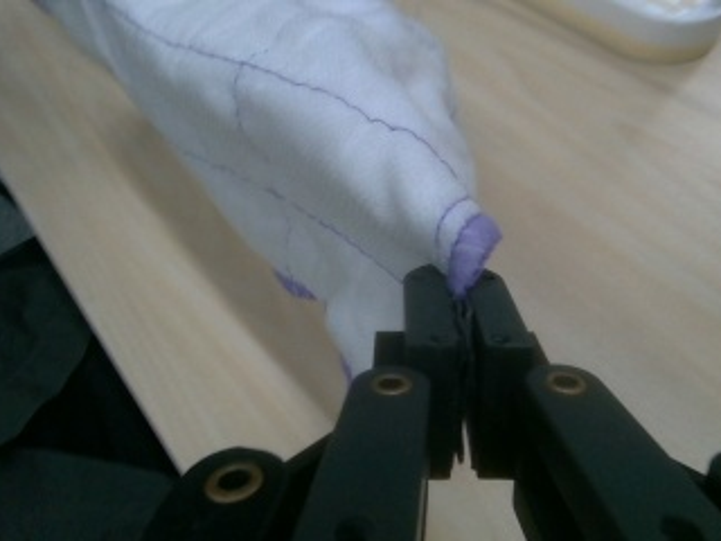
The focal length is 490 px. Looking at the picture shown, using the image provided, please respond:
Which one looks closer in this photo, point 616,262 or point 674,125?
point 616,262

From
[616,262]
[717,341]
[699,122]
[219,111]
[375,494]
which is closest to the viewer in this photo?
[375,494]

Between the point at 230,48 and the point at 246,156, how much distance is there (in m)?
0.032

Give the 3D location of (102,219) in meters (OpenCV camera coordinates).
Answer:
(-0.130, -0.026, 0.259)

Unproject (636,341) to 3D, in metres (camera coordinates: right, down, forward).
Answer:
(0.109, 0.028, 0.184)

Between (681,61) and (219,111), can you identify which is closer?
(219,111)

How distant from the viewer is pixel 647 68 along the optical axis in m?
0.258

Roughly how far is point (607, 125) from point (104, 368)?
1.088 feet

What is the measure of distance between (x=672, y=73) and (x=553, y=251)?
13.8 centimetres

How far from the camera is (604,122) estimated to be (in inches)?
9.56

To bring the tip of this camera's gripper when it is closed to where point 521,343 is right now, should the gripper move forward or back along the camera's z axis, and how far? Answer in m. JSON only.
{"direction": "back", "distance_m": 0.035}

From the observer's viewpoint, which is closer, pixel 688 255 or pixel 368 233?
pixel 368 233

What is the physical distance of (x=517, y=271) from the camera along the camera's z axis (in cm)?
20.8

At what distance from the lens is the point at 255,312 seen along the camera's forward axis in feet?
0.718

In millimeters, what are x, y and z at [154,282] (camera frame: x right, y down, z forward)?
(-95, 6, 235)

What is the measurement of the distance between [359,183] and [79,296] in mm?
183

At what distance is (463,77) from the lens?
0.901ft

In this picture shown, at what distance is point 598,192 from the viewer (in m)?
0.222

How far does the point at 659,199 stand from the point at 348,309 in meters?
0.164

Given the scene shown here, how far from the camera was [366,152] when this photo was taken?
0.110 meters

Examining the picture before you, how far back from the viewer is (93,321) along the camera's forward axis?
22.9 cm

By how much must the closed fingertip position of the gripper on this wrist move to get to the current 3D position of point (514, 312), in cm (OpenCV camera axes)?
(0.9, -0.1, -2.6)

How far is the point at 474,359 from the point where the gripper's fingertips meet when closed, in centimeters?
2.8

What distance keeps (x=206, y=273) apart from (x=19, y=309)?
0.706 feet

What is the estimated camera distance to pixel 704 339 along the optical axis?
180mm

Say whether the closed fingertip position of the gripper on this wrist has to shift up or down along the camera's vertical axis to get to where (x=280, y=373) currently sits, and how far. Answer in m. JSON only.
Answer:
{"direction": "down", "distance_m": 0.033}

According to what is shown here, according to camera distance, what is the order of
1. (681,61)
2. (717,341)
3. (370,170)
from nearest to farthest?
1. (370,170)
2. (717,341)
3. (681,61)
